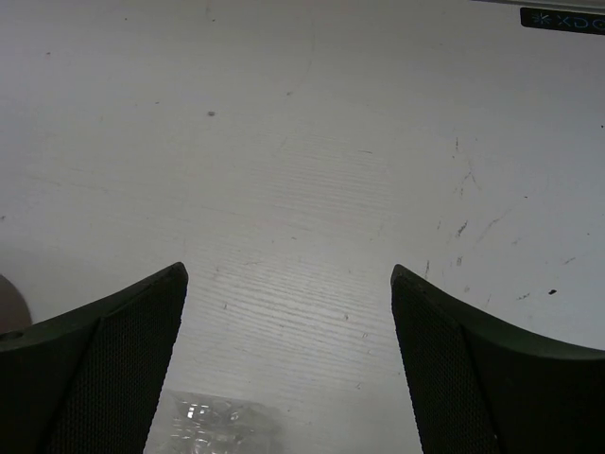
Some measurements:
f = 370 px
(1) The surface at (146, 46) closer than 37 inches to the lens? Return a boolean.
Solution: True
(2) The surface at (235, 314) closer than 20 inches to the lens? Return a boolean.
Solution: True
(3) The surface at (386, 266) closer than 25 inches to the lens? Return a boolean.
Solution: True
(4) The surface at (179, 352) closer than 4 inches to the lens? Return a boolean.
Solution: False
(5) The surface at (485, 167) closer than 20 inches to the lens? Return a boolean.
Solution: True
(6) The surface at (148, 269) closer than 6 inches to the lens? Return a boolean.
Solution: False
